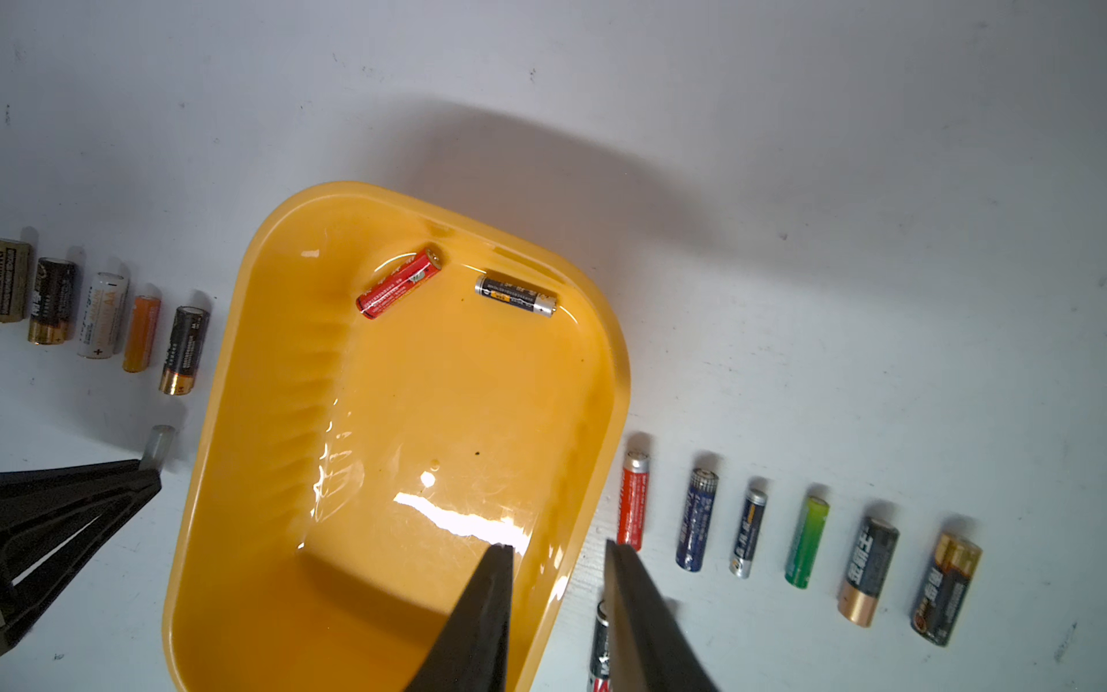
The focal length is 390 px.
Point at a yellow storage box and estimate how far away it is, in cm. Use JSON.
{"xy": [624, 384], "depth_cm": 14.3}
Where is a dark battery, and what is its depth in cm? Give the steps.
Position in the image: (517, 293)
Edges: (477, 282), (556, 308)
Apparent size = sqrt((556 - 477)**2 + (308 - 282)**2) = 83 px
True size ~ 4.3 cm
Distance = focal length * true size / apparent size = 390 * 4.3 / 83 = 20.2 cm
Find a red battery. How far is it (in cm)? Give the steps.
Position in the image: (400, 283)
Edges: (360, 312), (436, 256)
Apparent size = sqrt((436 - 360)**2 + (312 - 256)**2) = 94 px
True size ~ 4.9 cm
Distance = focal length * true size / apparent size = 390 * 4.9 / 94 = 20.3 cm
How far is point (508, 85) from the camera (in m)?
0.201
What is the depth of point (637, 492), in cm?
19.8
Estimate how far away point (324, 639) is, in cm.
21.7
